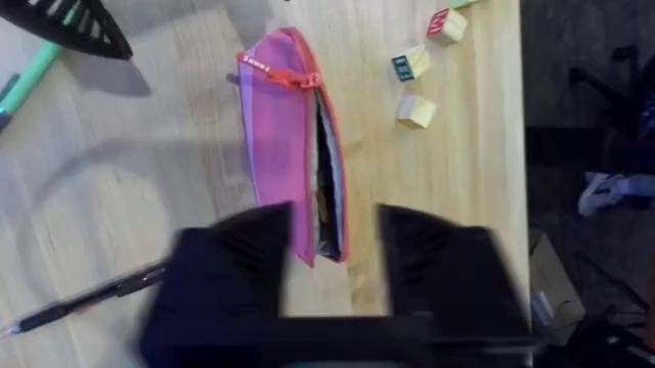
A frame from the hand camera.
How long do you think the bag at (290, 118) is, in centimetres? I'd say 21.9 centimetres.
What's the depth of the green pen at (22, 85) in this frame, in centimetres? It's 29.7 centimetres away.
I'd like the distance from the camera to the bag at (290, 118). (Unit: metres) It's roughly 0.322 metres from the lens.
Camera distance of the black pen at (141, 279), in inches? Its depth is about 14.1 inches.
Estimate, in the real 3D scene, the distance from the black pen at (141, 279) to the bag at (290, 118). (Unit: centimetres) roughly 21.1 centimetres
